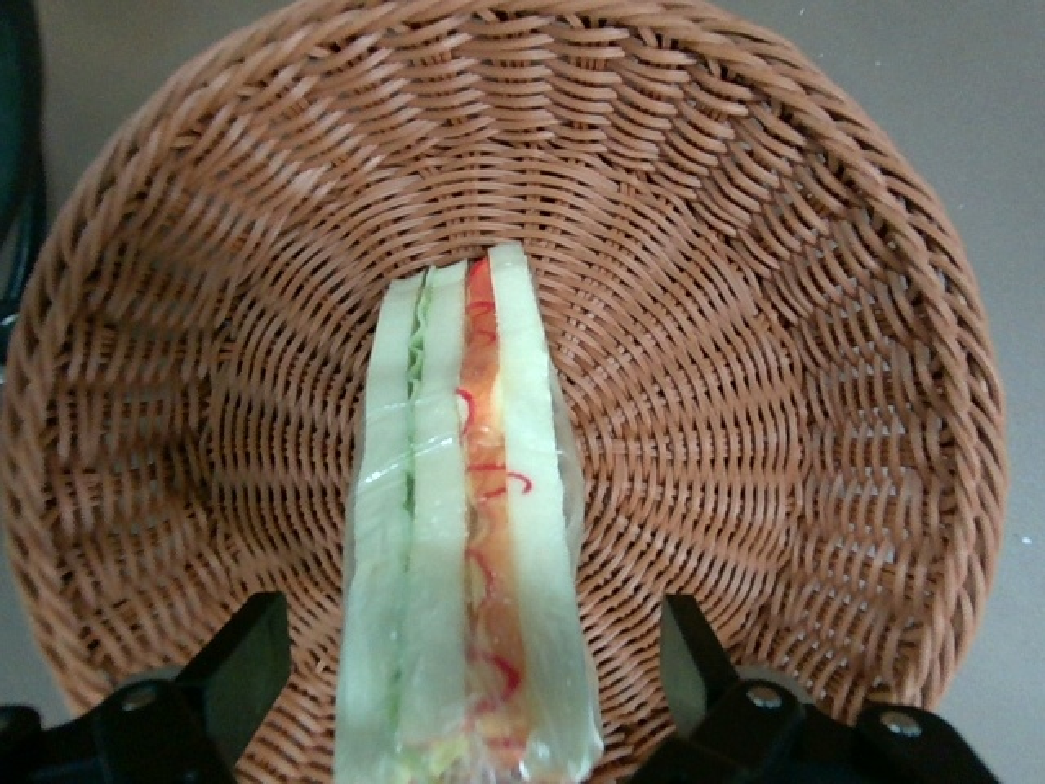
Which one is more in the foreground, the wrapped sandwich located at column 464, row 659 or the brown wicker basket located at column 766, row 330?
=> The wrapped sandwich.
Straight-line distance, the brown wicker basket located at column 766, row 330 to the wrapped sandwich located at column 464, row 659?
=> Around 155 millimeters.
